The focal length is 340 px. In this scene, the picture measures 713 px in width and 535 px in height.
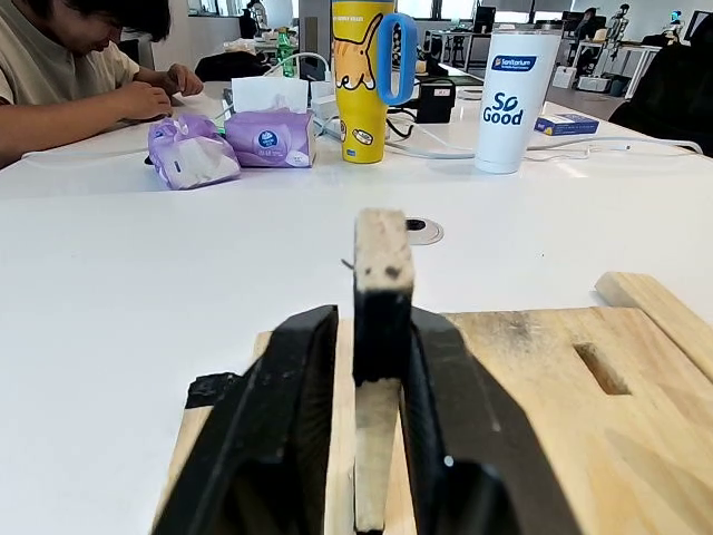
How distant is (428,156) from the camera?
57.1 cm

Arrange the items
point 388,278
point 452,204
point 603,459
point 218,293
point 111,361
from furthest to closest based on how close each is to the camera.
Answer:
point 452,204, point 218,293, point 111,361, point 603,459, point 388,278

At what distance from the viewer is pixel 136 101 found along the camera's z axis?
68.4 cm

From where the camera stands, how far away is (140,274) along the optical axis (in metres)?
0.29

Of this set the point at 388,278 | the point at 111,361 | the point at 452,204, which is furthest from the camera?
the point at 452,204

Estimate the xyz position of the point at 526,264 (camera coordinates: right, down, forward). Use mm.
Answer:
(149, -24, 309)

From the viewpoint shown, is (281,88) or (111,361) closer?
(111,361)

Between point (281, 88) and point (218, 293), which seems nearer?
point (218, 293)

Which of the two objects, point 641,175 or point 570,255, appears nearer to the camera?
point 570,255

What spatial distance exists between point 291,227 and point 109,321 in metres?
0.18

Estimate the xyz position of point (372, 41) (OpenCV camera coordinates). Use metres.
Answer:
(0.012, -0.328, 0.445)

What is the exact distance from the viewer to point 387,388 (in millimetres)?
77

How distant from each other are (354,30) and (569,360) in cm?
46.9

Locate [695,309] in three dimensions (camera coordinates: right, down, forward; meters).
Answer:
(0.259, 0.014, 0.261)

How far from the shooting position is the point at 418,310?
0.08m

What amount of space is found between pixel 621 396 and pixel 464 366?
0.16 meters

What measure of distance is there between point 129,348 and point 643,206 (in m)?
0.55

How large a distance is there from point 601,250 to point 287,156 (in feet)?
1.40

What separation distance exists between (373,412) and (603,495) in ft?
0.40

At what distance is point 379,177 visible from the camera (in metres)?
0.49

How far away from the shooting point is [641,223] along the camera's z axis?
0.38 meters

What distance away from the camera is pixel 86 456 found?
0.548 ft

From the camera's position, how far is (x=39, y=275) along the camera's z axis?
28.4 cm
